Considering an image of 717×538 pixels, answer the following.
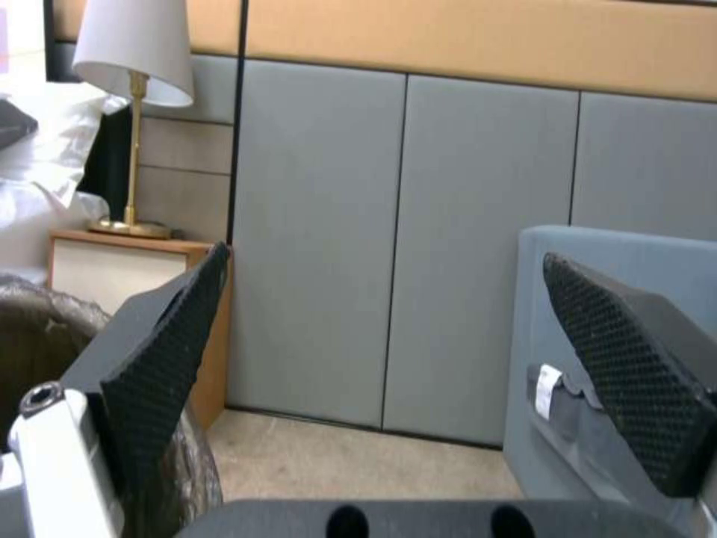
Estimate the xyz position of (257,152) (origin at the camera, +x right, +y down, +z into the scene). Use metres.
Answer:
(-0.339, -0.291, 1.210)

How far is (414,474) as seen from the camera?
1.030m

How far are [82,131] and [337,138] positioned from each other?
771 millimetres

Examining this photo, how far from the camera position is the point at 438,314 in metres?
1.204

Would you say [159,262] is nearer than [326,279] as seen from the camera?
Yes

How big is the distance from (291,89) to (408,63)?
1.264 ft

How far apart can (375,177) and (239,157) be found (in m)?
0.455

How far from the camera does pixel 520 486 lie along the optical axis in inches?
39.47

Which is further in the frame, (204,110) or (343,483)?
(204,110)

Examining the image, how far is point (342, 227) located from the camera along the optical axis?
120.9 centimetres

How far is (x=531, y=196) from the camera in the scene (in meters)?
1.173

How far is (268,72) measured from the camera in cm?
119.9

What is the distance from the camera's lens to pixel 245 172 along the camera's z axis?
1215 mm

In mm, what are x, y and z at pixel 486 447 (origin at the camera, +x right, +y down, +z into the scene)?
(427, 451, 1220)

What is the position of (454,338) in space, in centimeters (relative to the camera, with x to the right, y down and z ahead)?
(31.4, 17.1, 120.3)

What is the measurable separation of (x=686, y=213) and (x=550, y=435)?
82.6cm

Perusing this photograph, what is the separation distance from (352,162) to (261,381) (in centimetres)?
63.5

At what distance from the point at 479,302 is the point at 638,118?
663 millimetres

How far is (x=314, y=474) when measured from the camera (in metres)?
0.972

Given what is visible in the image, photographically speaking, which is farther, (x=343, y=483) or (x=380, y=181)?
(x=380, y=181)

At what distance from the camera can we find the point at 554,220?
1173mm
